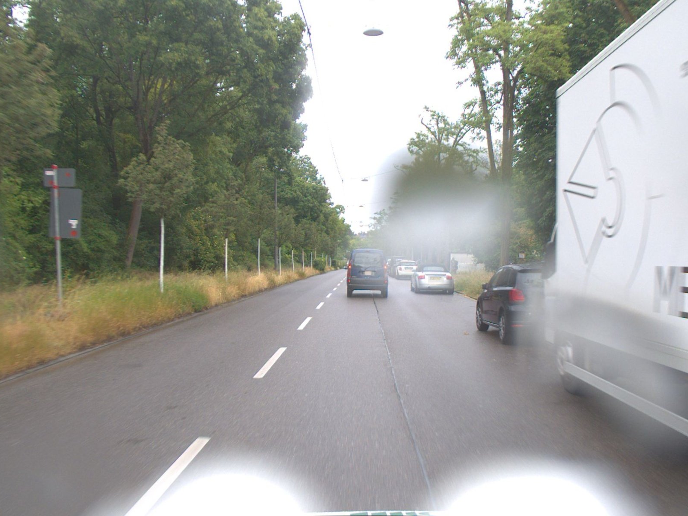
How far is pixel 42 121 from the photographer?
10842 millimetres

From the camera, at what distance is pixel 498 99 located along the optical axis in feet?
101

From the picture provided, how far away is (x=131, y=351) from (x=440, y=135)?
41477mm

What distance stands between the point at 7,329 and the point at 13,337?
0.31 meters

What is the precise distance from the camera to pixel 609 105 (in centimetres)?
620

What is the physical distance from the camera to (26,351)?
10239 mm

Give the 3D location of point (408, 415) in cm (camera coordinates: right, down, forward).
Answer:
(64, 149, 688)

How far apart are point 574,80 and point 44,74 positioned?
7.60 m

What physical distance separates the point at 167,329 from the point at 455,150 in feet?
111

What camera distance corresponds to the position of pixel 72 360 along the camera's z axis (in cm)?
1083

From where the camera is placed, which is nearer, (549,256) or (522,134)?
(549,256)

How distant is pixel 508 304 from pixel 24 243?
2131cm

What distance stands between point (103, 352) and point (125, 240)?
2914 cm

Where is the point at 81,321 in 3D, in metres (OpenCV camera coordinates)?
(-4.71, 1.08, 12.63)

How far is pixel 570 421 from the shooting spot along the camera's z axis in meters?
6.65

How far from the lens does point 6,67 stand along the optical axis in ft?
31.8

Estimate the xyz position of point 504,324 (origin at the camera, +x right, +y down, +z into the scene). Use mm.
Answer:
(2909, 1152, 12532)

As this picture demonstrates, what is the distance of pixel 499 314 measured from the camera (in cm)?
1252

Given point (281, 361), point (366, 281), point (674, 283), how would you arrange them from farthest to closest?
point (366, 281)
point (281, 361)
point (674, 283)

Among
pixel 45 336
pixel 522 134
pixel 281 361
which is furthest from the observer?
pixel 522 134

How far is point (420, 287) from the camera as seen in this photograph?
1248 inches

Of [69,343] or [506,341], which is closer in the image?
[69,343]
